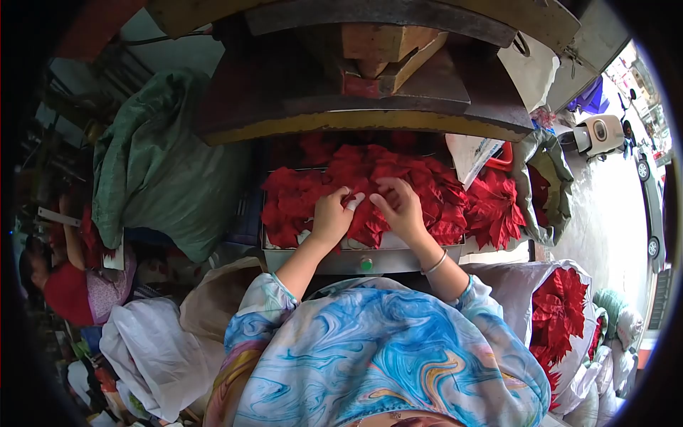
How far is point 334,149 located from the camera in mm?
519

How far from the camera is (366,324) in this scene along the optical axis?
0.916 feet

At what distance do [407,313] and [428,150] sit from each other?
42.9cm

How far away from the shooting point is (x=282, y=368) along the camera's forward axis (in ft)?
0.670

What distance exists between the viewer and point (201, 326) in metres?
0.541

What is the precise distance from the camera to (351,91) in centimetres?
18.4

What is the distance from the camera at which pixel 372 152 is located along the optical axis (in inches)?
19.66

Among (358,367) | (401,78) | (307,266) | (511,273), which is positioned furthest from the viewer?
(511,273)

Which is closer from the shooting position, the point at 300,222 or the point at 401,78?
the point at 401,78

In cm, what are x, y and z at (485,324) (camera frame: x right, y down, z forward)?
(22.5, 17.9, 26.5)

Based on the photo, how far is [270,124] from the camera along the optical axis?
0.239 metres

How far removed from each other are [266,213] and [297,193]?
0.093 m

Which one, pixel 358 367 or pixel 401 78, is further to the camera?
pixel 358 367

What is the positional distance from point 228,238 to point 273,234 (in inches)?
10.93

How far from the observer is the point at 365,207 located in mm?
421

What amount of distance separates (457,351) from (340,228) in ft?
0.944

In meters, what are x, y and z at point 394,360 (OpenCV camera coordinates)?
(0.056, 0.168, 0.203)

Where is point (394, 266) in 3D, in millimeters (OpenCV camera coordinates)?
(123, 135, 537)

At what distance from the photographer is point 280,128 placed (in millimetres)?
252

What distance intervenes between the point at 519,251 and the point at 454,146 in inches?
47.90

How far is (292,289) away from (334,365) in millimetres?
173

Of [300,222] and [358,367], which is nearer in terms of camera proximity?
[358,367]

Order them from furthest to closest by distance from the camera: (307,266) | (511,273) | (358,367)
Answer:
1. (511,273)
2. (307,266)
3. (358,367)
